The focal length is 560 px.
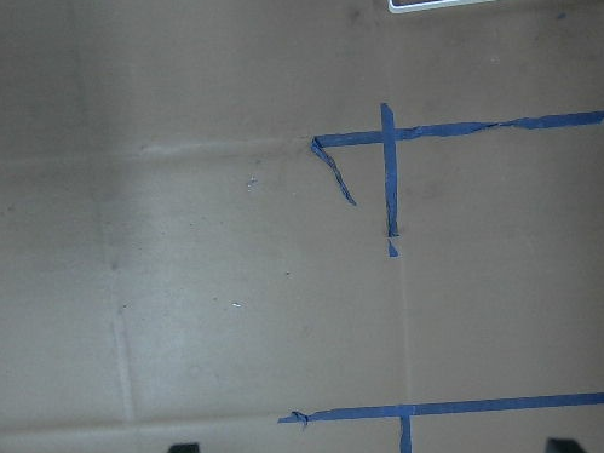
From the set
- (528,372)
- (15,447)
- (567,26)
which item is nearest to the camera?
(567,26)

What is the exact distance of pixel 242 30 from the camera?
473mm

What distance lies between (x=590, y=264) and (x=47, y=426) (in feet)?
1.659

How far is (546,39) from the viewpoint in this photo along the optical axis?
454mm

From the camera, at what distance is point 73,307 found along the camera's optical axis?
0.507 meters

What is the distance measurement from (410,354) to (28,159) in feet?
1.219

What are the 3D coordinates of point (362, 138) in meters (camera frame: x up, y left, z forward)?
(0.073, -0.051, 0.473)

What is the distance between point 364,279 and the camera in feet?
1.590

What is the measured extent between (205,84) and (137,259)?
162 mm

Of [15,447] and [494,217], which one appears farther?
[15,447]

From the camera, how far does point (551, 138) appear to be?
0.461 meters

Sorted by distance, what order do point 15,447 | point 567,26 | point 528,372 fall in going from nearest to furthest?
point 567,26, point 528,372, point 15,447

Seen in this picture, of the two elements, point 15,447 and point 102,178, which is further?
point 15,447

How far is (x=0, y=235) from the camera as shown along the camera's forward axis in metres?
0.506

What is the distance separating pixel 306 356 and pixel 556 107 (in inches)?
11.74

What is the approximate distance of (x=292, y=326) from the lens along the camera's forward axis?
494 millimetres

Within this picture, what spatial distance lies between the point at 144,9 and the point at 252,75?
0.103 m

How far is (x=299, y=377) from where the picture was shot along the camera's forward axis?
49.8 cm

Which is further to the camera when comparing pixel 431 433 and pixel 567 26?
pixel 431 433

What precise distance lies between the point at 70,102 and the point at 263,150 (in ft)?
0.549

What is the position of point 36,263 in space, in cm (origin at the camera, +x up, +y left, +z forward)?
(-3.3, 23.3, 50.6)

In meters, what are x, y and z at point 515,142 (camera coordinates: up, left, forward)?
(0.070, -0.177, 0.464)

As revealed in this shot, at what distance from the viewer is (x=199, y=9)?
47.4cm
